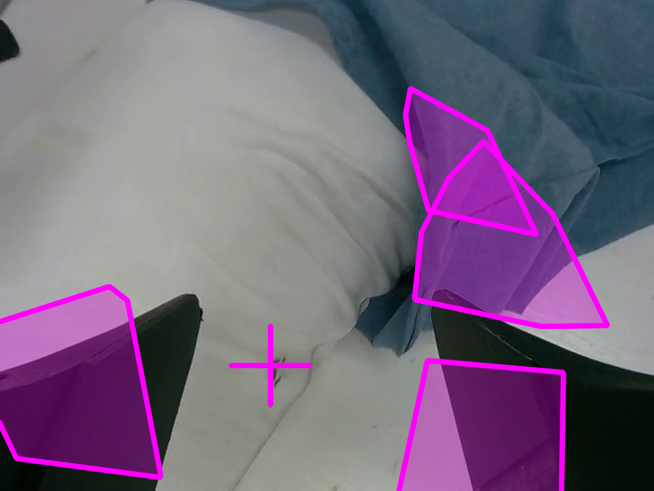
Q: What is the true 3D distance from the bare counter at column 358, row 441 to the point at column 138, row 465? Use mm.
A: 259
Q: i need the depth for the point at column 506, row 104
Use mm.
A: 235
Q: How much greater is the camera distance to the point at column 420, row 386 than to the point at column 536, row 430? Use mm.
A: 256
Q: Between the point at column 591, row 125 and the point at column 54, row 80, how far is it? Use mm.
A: 589
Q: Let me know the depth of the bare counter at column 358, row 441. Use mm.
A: 327
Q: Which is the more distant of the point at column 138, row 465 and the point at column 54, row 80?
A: point at column 54, row 80
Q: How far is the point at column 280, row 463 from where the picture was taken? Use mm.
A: 328
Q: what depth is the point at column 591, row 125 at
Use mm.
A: 342
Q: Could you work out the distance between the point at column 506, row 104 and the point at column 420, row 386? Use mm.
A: 222
